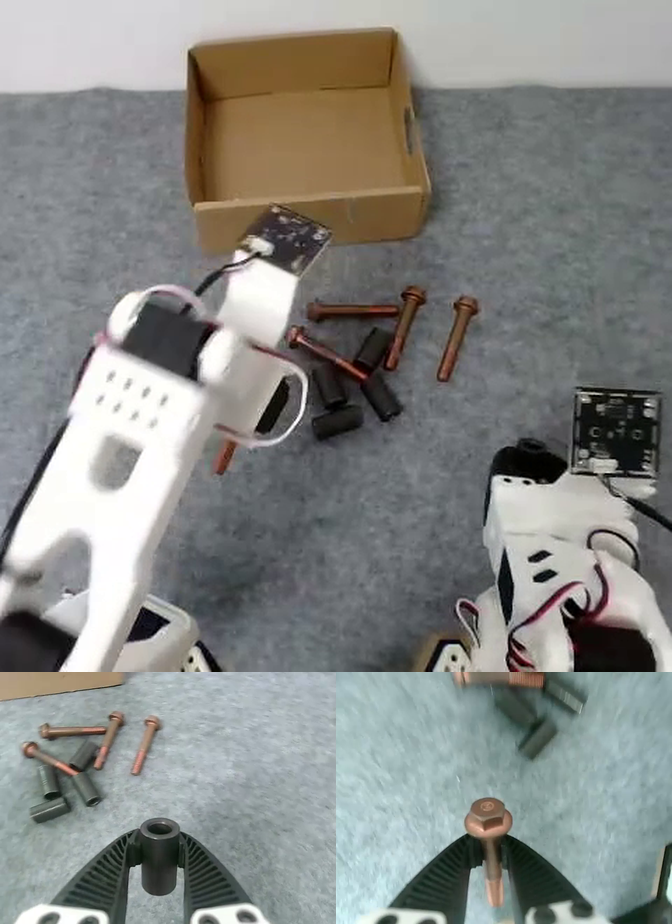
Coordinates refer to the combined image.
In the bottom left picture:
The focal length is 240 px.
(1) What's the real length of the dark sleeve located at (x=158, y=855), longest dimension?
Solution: 4.4 centimetres
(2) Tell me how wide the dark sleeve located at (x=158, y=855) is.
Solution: 1.9 centimetres
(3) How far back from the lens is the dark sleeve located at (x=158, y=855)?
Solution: 12.0 centimetres
